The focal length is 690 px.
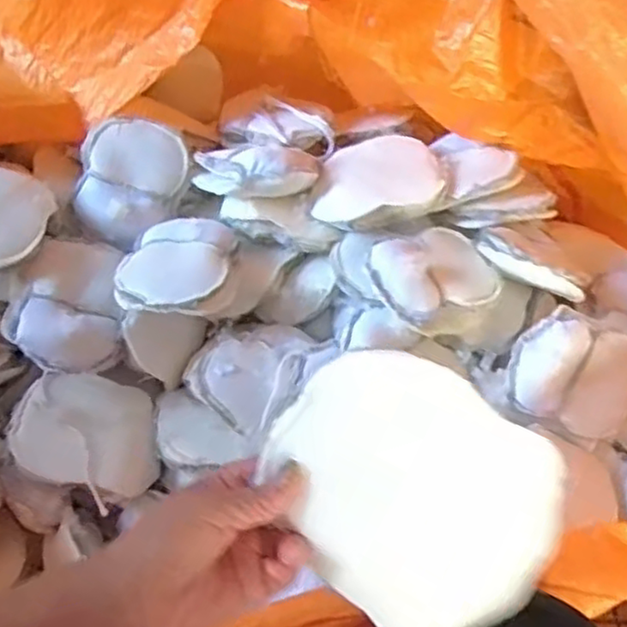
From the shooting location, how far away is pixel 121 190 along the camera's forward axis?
902 millimetres

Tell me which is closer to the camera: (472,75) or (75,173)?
(472,75)

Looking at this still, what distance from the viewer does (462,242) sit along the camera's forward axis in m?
0.90

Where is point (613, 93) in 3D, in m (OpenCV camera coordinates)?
(0.277, -0.203, 0.637)

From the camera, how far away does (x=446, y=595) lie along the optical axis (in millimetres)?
396

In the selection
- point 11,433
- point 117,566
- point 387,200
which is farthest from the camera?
point 387,200

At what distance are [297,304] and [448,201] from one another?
0.794 feet

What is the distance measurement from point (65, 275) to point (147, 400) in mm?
187

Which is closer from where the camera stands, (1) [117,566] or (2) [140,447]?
(1) [117,566]

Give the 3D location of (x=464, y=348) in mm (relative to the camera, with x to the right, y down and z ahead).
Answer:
(194, 45, 882)

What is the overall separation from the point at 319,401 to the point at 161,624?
0.486 ft

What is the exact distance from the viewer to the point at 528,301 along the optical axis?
0.91m

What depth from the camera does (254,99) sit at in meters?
1.05

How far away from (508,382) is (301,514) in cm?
49.8

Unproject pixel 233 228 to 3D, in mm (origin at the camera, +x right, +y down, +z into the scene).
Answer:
(-105, -112, 910)

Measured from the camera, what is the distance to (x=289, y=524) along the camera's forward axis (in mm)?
395

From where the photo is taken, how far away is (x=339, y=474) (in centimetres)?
39.3

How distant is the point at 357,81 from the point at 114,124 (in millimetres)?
343

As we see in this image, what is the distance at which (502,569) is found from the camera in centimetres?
39.7

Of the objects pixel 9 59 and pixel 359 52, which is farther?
pixel 9 59

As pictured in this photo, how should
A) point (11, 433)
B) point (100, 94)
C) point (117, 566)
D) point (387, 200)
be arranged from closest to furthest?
point (117, 566)
point (11, 433)
point (387, 200)
point (100, 94)

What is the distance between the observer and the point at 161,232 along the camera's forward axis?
2.859 ft

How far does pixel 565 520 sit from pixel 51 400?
0.61 metres
